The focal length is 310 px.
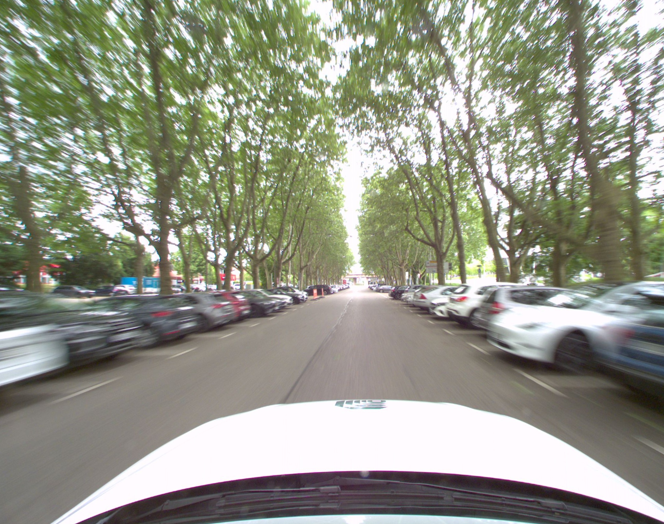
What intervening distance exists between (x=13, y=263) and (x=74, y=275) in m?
8.98

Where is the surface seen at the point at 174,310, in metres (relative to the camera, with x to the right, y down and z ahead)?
(-4.25, 1.33, 8.77)

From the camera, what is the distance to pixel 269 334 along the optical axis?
9590 mm

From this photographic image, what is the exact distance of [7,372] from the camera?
4160mm

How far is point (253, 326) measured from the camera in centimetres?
1186

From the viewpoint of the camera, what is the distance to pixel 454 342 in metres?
7.41

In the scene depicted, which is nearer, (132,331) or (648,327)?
(648,327)

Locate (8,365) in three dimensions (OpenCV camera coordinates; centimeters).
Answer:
(-406, 130, 419)

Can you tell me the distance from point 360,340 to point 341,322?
403 centimetres

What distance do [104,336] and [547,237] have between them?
39.6 m

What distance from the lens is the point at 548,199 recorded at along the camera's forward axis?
37.1 ft

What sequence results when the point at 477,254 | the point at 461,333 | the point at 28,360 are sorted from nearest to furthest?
the point at 28,360 → the point at 461,333 → the point at 477,254

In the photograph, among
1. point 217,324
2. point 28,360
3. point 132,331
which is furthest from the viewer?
point 217,324

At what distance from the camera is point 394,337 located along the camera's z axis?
27.7 feet

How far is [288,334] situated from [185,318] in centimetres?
294

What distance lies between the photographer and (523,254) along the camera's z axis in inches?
1177

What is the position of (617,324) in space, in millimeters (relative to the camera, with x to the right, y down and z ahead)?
(3989, 856, 3986)

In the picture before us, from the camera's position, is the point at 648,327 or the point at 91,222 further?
the point at 91,222

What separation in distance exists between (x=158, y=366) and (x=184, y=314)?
2.98m

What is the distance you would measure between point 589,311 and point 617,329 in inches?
47.7

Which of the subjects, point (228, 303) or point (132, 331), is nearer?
point (132, 331)

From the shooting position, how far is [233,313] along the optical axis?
11.9 metres

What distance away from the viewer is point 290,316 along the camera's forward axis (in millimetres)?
15495
